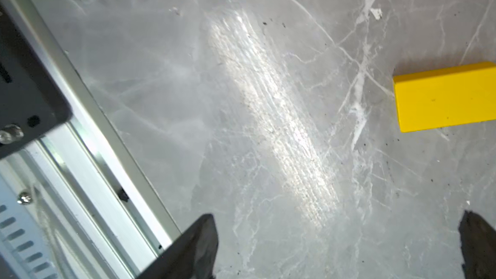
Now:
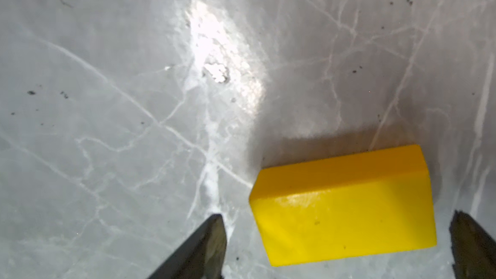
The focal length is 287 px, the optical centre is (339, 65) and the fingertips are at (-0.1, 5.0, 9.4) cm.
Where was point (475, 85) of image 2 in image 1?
out of view
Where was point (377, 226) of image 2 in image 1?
[468, 103]
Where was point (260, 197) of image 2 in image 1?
[401, 82]
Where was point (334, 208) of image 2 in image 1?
[444, 89]
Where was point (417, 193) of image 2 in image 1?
[494, 81]
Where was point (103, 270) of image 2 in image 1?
[271, 153]
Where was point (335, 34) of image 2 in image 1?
out of view
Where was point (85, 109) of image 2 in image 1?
[293, 34]
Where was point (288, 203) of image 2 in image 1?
[417, 86]
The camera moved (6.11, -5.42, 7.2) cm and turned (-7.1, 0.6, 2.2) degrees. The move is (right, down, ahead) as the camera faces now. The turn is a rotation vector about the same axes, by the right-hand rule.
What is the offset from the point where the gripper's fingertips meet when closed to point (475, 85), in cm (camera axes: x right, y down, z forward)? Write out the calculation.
In image 1: out of view, so can't triangulate
Depth ≈ 9.6 cm
Right of the camera = (x − centre x) × depth ÷ focal length = (475 − 339) × 9.6 ÷ 287 = 4.5 cm
Down from the camera = (y − centre y) × depth ÷ focal length = (85 − 65) × 9.6 ÷ 287 = 0.7 cm
From the fingertips = (right, down, depth) − fingertips = (4.5, 0.7, 9.6) − (-0.1, 5.0, 9.4) = (4.6, -4.3, 0.2) cm
Would closing now pinch that exact spot? no
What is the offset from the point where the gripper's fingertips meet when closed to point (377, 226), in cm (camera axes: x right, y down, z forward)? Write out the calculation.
In image 1: (468, 103)
Lens distortion: small
With the camera's turn undone = (468, 103) rotated by (7.1, -0.6, -2.2) degrees = (464, 62)
Parallax in y = 62 − 226 = -164 px
Pixels from centre = 62 − 65 = -3 px
Depth = (focal length × move down − pixels from centre × move ahead) ÷ parallax = (287 × (-5.42) − (-3) × 7.2) ÷ (-164) = (-1555.54 − (-21.6)) ÷ (-164) = -1533.94 ÷ (-164) = 9.4 cm
Right of the camera ≈ 1.2 cm
Down from the camera ≈ 5.0 cm
From the fingertips = (right, down, depth) − fingertips = (1.2, 5.0, 9.4) − (-0.1, 5.0, 9.4) = (1.3, 0.0, 0.0) cm
Would closing now pinch that exact spot? yes
